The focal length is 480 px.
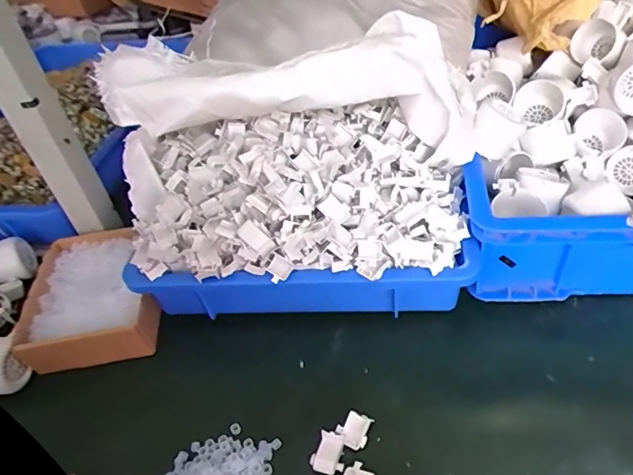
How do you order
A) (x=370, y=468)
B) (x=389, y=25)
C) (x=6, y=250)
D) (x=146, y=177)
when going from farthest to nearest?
(x=6, y=250), (x=146, y=177), (x=389, y=25), (x=370, y=468)

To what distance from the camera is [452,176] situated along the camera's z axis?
0.531 meters

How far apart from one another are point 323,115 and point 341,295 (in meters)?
0.196

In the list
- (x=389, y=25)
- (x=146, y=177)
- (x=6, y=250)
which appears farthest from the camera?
(x=6, y=250)

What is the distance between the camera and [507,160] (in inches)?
21.76

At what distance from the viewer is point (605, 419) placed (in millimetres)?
422

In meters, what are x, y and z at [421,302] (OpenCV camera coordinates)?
(0.113, 0.070, 0.508)

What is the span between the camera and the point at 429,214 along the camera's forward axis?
0.488 metres

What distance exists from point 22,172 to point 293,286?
0.538 m

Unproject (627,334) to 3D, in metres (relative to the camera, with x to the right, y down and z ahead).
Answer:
(0.327, 0.102, 0.483)

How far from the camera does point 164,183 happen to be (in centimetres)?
53.1

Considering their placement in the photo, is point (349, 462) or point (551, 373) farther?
point (551, 373)

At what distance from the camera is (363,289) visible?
0.486 metres

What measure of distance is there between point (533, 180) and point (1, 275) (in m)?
0.644

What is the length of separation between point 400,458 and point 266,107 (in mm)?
343

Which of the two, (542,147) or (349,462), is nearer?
(349,462)

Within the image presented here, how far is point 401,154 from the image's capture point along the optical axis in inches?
19.80

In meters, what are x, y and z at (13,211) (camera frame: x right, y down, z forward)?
(-0.382, -0.033, 0.626)

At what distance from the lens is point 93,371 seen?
1.765ft

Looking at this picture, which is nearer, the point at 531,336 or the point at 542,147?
the point at 531,336

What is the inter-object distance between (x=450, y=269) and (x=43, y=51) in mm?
931

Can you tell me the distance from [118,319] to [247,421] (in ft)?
0.586

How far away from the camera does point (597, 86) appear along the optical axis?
564 millimetres
